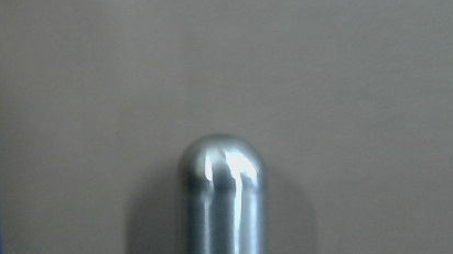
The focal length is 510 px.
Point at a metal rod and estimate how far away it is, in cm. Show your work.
Position in the image: (222, 169)
Edge pixels: (180, 229), (263, 229)
Size in pixels = 263 - 180 = 83 px
Real size ≈ 2.5 cm
Distance from the camera = focal length · real size / size in pixels = 510 · 2.5 / 83 = 15.4 cm
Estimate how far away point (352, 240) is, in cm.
15.6
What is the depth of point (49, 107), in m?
0.15
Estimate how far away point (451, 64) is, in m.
0.15
